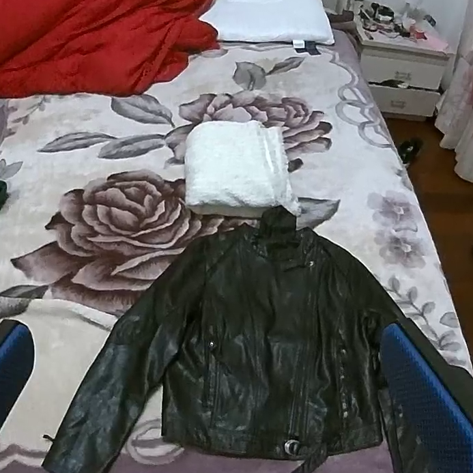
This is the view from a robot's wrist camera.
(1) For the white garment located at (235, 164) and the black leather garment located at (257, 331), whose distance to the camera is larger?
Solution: white garment
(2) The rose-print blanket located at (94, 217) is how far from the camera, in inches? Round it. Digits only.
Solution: 41
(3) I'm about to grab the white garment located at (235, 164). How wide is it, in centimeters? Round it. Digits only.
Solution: 25
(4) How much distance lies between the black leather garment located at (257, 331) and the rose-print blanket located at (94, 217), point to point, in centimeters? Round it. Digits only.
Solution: 48
